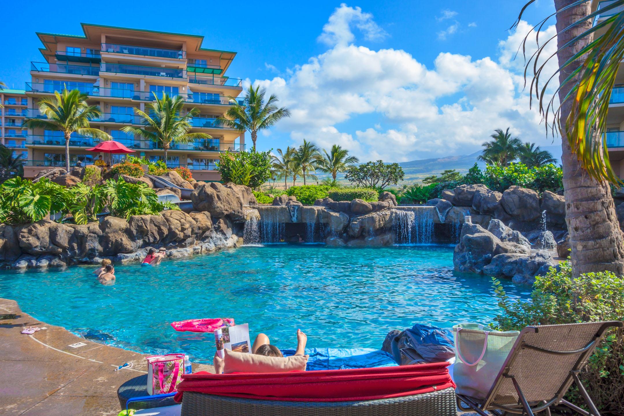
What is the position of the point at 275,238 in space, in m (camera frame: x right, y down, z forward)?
(-1.99, 1.65, 22.39)

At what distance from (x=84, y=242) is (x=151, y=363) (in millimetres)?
13349

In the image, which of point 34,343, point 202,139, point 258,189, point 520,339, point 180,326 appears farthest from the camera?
point 202,139

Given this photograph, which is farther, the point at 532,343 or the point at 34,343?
the point at 34,343

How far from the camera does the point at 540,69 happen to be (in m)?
3.43

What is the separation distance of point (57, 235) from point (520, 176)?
2361 cm

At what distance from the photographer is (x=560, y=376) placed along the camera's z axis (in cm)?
279

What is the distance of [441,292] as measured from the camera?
1034 centimetres

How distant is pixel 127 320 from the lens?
8.10 meters

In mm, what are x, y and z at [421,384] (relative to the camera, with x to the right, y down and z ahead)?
(567, 913, 2135)

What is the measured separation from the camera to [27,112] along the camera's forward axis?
3788 cm

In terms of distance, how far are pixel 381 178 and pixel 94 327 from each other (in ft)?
126

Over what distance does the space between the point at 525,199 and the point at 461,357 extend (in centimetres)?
1940

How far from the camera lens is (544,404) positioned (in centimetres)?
281

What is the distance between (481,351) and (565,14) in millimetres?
3974

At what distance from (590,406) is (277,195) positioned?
28.0m

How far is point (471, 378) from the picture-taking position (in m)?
2.91

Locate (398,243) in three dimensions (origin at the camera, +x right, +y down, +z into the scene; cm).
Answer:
(446, 183, 2128)

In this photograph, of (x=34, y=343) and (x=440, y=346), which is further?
(x=34, y=343)

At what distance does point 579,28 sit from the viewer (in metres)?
4.54

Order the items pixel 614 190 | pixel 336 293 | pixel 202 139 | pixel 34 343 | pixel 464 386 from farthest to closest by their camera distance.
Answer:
pixel 202 139 > pixel 614 190 > pixel 336 293 > pixel 34 343 > pixel 464 386

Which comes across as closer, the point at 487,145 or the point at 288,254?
the point at 288,254

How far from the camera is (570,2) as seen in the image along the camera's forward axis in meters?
4.54
